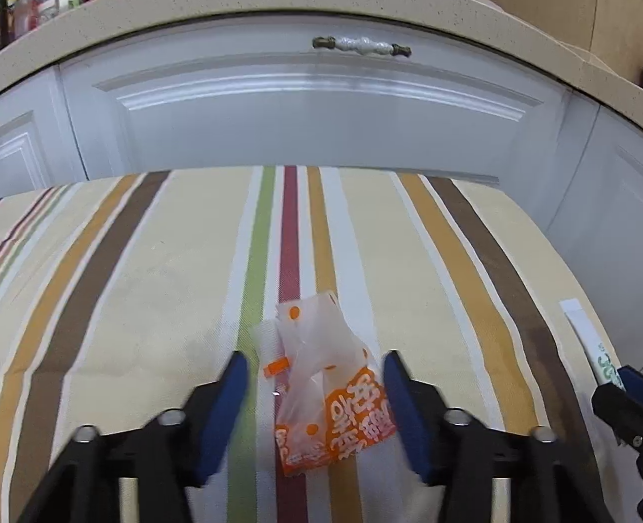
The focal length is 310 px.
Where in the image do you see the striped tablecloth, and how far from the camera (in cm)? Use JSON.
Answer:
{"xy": [116, 309], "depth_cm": 15.4}

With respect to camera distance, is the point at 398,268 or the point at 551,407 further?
the point at 398,268

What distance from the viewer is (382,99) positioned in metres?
0.365

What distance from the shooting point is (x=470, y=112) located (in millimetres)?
388

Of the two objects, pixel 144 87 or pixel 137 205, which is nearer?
pixel 137 205

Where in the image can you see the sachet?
(583, 324)

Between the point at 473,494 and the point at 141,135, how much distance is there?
0.455m

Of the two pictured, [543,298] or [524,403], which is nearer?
[524,403]

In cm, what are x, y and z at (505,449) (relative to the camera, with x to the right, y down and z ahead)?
(4.9, 4.9, 6.0)

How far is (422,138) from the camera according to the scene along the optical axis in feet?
1.355

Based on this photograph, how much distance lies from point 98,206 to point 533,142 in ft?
2.117

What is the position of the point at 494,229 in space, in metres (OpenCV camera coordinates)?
(0.150, -0.029, 0.237)

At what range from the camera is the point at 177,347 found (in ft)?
0.461

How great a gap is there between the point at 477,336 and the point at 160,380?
0.170 m

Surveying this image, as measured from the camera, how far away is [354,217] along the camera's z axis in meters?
0.231

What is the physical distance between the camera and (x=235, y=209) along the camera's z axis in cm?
23.1

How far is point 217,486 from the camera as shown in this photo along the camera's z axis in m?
0.094

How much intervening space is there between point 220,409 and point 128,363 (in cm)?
8.5

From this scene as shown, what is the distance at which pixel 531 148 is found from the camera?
17.34 inches
